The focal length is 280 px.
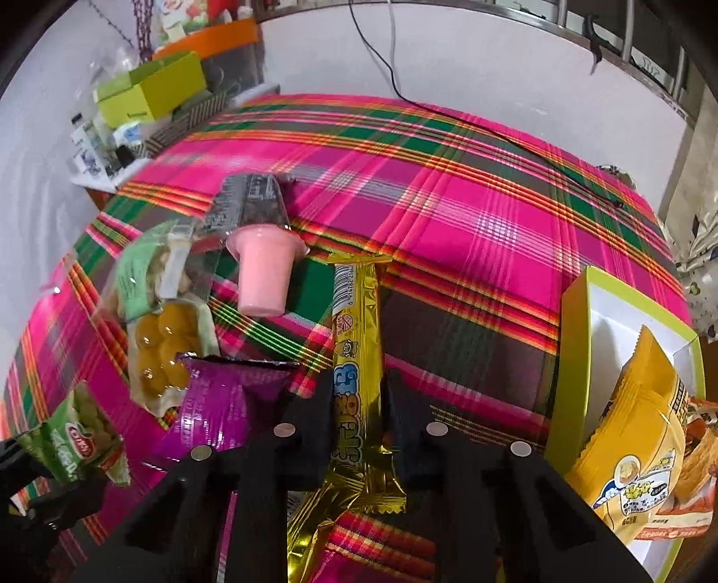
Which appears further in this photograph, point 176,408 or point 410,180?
point 410,180

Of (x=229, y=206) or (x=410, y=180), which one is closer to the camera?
(x=229, y=206)

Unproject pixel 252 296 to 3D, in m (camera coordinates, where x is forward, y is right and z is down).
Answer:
(0.134, -0.054, -0.004)

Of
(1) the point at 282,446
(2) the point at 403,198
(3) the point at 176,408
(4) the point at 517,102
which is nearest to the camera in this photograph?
(1) the point at 282,446

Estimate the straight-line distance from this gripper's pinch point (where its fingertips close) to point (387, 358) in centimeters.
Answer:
1.8

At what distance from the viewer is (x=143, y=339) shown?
5.04 inches

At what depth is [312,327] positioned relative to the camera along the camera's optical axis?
14.8cm

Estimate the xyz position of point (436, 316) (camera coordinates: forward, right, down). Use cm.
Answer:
(14.7, 4.3, 0.7)

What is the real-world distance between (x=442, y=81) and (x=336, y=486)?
0.641m

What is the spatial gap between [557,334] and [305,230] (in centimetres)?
18.1

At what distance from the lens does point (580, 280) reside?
12.2 cm

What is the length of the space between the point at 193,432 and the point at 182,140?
48.3 cm

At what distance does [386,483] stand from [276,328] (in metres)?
0.099

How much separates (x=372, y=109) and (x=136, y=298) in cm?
36.9

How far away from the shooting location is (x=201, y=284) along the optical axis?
143 millimetres

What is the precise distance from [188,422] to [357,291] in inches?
3.80

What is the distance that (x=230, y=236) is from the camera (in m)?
0.135

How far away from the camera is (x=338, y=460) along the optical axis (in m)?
0.092

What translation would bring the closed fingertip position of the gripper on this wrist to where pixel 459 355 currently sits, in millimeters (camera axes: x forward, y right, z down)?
(6, 52, -10)

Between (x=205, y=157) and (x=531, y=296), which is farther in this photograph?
(x=205, y=157)

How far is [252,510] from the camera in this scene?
46 mm

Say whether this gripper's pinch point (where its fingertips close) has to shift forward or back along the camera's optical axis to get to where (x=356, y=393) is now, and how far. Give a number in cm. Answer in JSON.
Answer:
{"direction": "back", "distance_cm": 2.4}

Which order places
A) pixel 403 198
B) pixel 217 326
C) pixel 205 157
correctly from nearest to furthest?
pixel 217 326 < pixel 403 198 < pixel 205 157

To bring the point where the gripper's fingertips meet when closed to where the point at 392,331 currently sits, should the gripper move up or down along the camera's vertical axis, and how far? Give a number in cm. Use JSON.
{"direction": "up", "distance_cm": 2.3}

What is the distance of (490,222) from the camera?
18.6cm

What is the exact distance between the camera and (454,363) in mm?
133

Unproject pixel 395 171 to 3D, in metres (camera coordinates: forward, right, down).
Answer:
(0.224, 0.033, -0.118)
